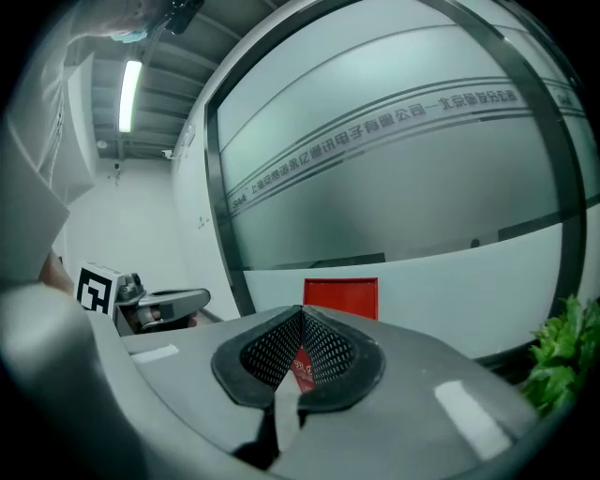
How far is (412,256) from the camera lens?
1.545ft

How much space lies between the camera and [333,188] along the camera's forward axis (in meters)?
0.600

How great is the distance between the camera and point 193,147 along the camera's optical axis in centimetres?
122.2

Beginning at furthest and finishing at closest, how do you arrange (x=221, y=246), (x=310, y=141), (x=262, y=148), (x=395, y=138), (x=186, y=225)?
1. (x=186, y=225)
2. (x=221, y=246)
3. (x=262, y=148)
4. (x=310, y=141)
5. (x=395, y=138)

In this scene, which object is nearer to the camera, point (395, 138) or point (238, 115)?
point (395, 138)

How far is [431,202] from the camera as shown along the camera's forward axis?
1.332 ft

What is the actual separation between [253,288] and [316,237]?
70.5 cm

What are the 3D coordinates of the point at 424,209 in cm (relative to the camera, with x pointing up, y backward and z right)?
(10.2, -42.5, 44.9)

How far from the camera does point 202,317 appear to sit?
1668mm

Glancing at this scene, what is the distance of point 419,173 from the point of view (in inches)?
16.14

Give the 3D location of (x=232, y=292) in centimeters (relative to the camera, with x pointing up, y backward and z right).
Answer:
(-44.4, -101.6, -55.0)

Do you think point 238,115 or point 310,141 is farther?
point 238,115

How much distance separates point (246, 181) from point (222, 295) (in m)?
1.111

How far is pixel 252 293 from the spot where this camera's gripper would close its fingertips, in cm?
112.1

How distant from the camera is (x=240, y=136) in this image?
2.812 feet

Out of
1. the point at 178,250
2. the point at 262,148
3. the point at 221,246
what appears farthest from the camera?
the point at 178,250

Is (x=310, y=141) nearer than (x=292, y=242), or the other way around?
(x=310, y=141)

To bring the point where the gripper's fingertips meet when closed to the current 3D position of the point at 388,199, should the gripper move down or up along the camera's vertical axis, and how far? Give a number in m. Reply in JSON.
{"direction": "up", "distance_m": 0.199}

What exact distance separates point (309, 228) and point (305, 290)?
0.347 metres

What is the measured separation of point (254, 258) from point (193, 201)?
3.545 ft

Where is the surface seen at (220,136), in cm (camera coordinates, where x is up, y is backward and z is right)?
(88.8, -99.5, -72.0)

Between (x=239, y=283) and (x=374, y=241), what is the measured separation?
1013 millimetres

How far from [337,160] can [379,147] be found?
0.183 m

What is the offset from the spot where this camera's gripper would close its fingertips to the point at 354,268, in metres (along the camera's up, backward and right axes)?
(-0.090, -0.504, 0.243)

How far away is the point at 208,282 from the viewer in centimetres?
141.0

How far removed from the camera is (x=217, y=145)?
1.017 metres

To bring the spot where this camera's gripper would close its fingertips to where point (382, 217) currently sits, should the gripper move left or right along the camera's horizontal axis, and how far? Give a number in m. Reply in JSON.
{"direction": "right", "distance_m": 0.321}
